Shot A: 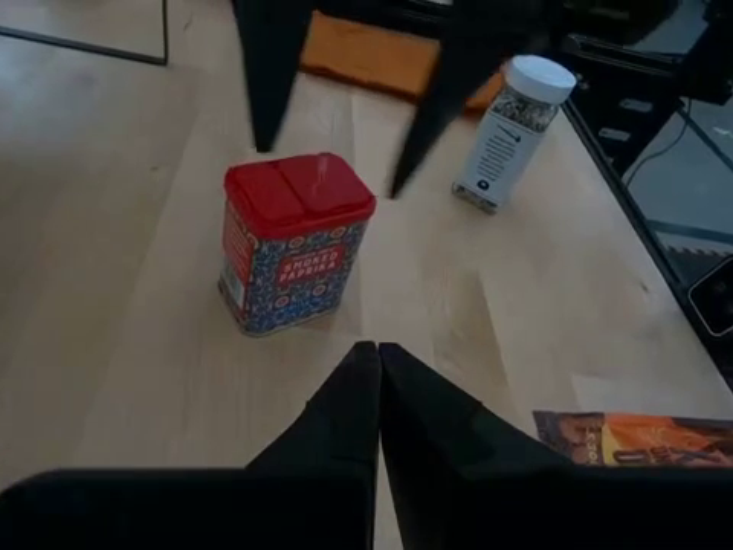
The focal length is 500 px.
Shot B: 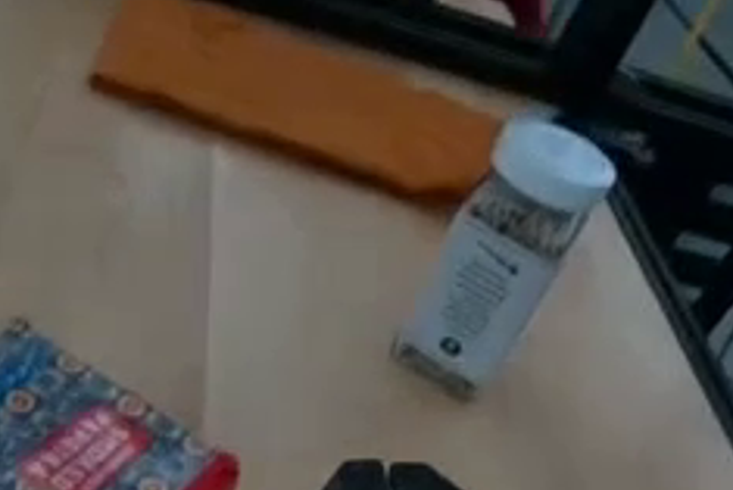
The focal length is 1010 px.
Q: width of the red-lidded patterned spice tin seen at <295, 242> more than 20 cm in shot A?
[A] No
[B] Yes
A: [A]
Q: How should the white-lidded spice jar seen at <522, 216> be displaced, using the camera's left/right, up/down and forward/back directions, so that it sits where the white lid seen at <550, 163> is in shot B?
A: 0.8 cm right / 1.8 cm up / 1.1 cm back
